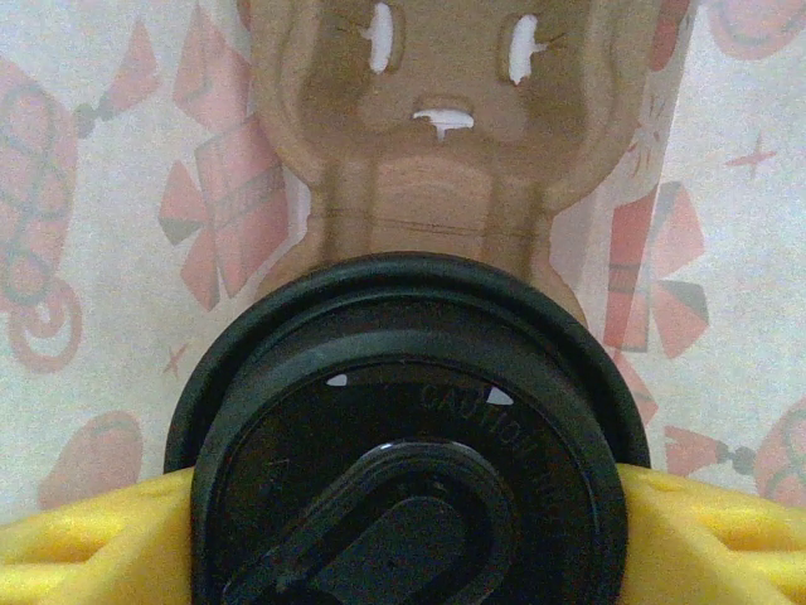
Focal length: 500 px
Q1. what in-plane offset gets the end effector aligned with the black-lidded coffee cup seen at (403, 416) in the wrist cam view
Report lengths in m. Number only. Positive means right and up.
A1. (-0.002, 0.024)

